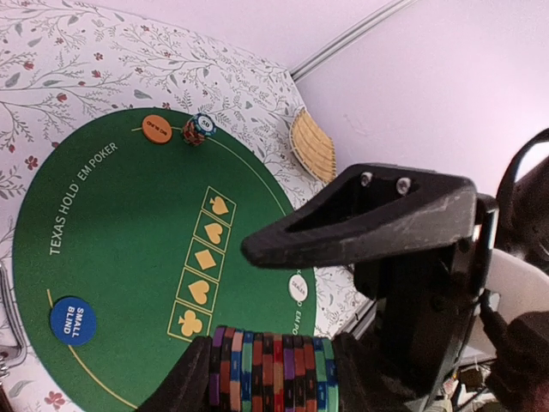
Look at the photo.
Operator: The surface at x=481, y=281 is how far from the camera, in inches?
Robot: 4.0 in
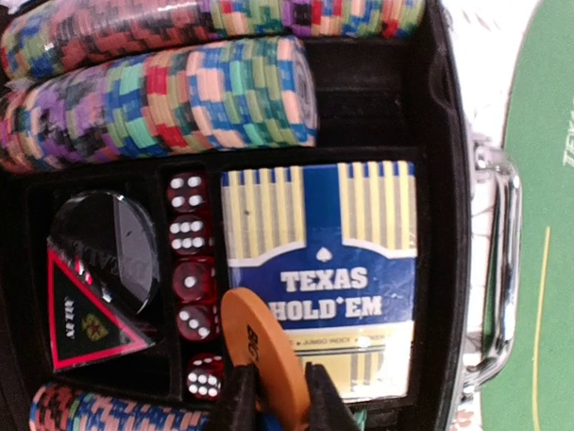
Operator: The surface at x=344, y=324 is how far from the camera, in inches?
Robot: 4.2 in
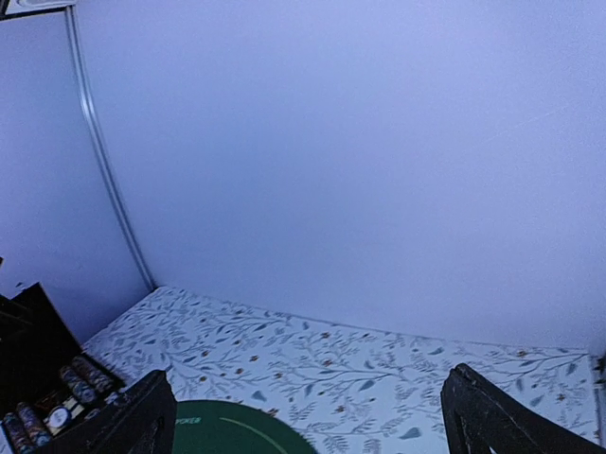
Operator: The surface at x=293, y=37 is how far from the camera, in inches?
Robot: 16.7 in
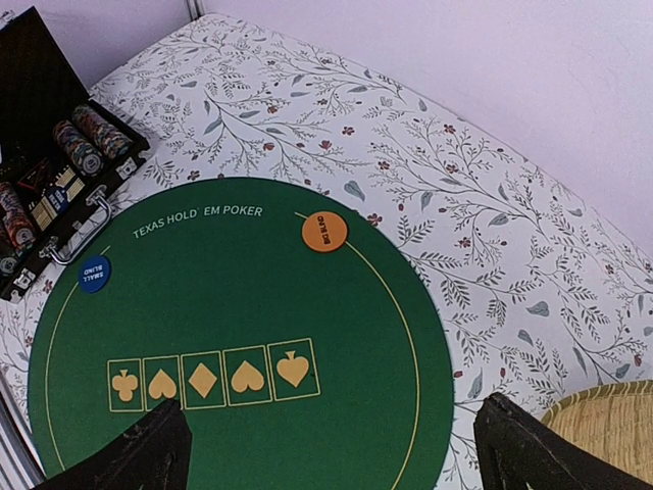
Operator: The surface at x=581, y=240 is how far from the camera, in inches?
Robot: 14.8 in
